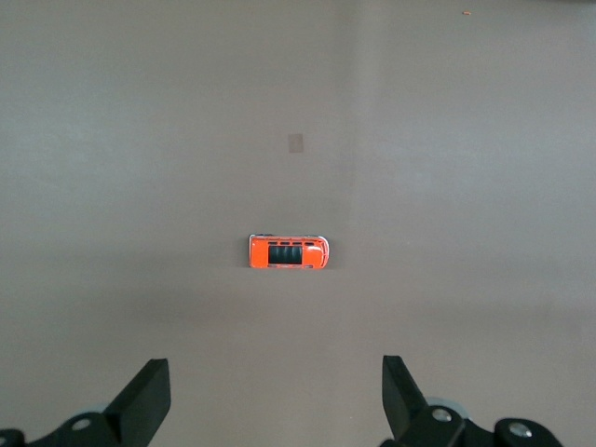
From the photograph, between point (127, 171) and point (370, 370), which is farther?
point (370, 370)

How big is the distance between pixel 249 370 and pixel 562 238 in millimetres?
577

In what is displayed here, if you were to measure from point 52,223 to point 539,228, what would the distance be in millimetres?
802

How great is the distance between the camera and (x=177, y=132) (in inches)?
22.43

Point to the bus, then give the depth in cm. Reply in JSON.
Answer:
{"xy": [289, 251], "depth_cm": 54.0}

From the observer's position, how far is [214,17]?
1.827ft

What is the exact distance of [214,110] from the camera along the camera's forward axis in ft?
1.87

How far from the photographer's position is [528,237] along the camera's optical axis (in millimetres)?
606

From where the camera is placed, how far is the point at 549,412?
633 mm

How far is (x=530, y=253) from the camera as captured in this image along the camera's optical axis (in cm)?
60.8

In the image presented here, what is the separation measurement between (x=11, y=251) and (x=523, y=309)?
85.5 centimetres

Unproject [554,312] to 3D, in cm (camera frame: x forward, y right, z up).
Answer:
(61.8, 43.9, -14.7)

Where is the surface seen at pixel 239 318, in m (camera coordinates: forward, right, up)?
(0.599, -0.101, -0.152)

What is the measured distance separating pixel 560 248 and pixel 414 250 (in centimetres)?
25.2

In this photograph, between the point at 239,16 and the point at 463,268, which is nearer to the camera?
the point at 239,16

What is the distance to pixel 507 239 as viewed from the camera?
0.60 meters

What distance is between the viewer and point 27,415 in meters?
0.60
